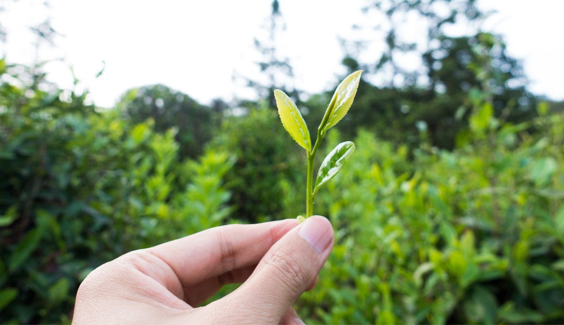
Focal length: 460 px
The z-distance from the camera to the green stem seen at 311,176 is 8 in.
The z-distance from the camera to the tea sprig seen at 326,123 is 8 in.
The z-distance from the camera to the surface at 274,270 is 8 in.
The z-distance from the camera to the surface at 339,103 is 8 in.
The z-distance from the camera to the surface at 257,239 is 11 in.
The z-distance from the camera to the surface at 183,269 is 10 in.
